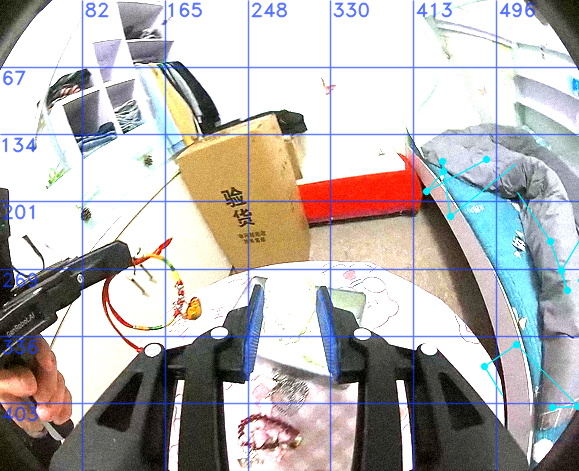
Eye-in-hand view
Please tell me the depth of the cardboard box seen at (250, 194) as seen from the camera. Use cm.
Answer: 98.7 cm
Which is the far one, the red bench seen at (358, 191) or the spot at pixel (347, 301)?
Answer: The red bench seen at (358, 191)
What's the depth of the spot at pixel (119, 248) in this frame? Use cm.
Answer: 11.3 cm
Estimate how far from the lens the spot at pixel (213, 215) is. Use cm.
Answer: 108.8 cm
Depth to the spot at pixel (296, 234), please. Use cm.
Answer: 113.6 cm
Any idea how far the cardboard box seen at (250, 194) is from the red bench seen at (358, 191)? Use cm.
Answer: 66.9 cm
